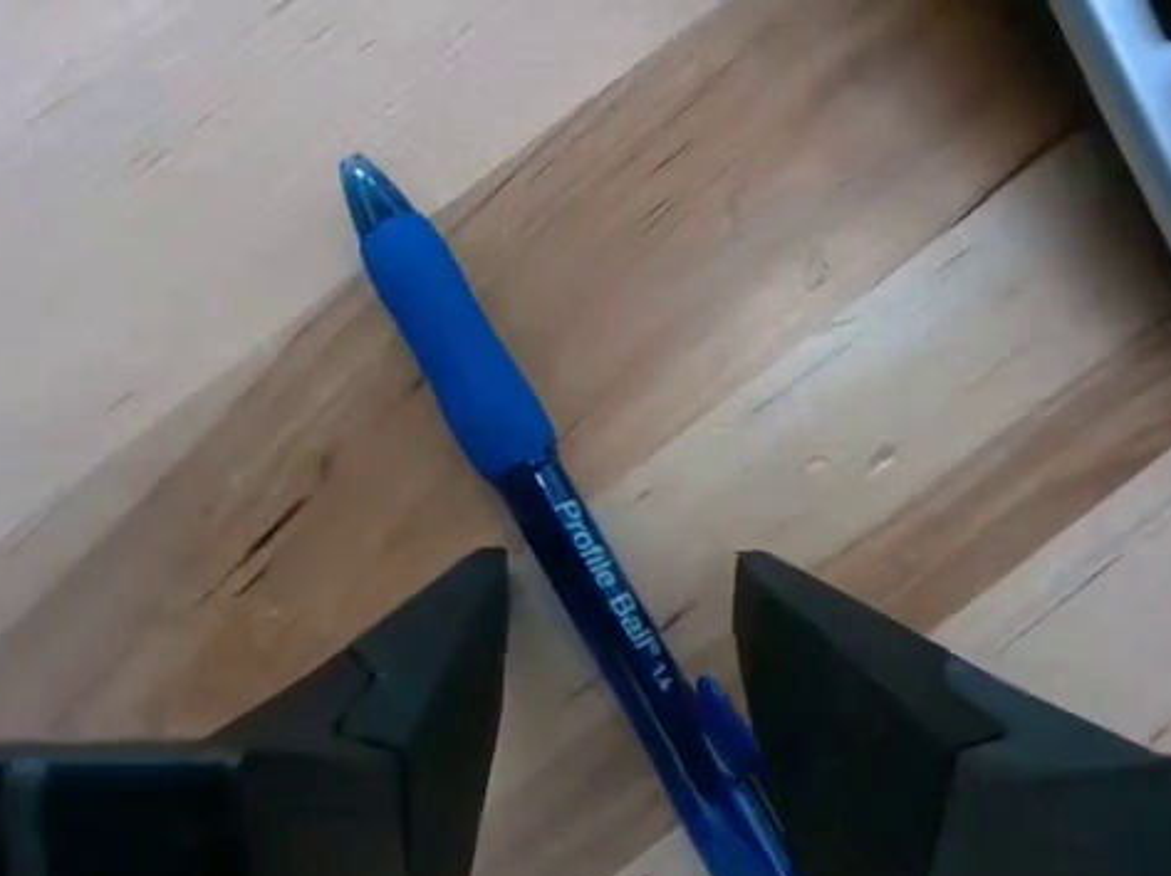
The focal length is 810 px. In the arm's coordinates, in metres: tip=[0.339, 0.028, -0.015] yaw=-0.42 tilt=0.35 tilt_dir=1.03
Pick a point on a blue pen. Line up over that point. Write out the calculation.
Blue pen: pixel (508, 446)
Going straight down, the gripper lands at: (634, 591)
Gap right in the picture ≈ -0.017 m
Gap up in the picture ≈ 0.020 m
Picture right, in the arm's axes = (cos(yaw), sin(yaw)) = (cos(-0.42), sin(-0.42)) = (0.913, -0.408)
Picture up, in the arm's axes = (-sin(yaw), cos(yaw)) = (0.408, 0.913)
Move = gap right · picture right + gap up · picture up = -0.017 · (0.913, -0.408) + 0.020 · (0.408, 0.913) = (-0.007, 0.025) m
New position = tip + move = (0.339, 0.028) + (-0.007, 0.025) = (0.332, 0.053) m
Length of the move = √((-0.007)² + 0.025²) = 0.026 m
Lined up before moving (within 0.02 m)? 0.026 ≥ 0.02, so no
